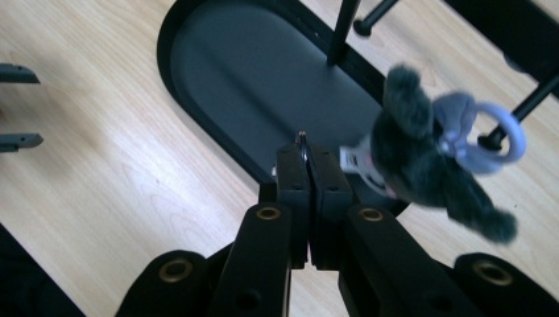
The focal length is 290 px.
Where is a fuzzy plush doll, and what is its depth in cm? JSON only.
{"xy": [427, 180], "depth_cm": 15.8}
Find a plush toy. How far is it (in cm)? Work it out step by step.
Position in the image: (418, 161)
Opposite edges: (423, 203), (470, 96)
Size in the image = √((470 - 423)² + (203 - 96)²) = 117 px
Real size ≈ 6.5 cm
Depth = focal length · real size / size in the image = 290 · 6.5 / 117 = 16.1 cm
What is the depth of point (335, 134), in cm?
29.3
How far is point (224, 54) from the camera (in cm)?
30.5
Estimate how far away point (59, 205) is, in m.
0.31
